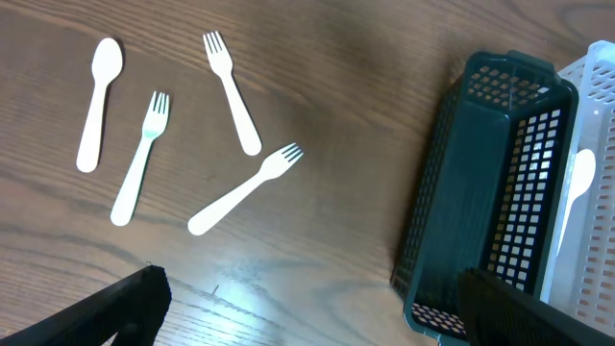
For alignment with the loose spoon @ (96, 106), the direction of travel is left.
